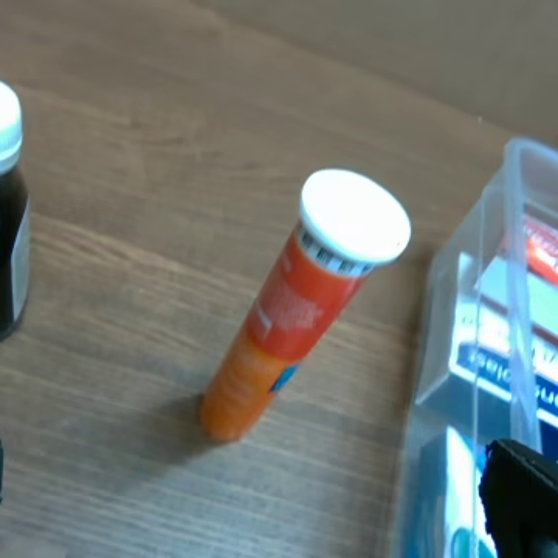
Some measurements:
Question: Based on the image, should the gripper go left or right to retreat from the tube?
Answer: Left

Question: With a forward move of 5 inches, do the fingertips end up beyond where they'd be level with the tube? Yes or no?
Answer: Yes

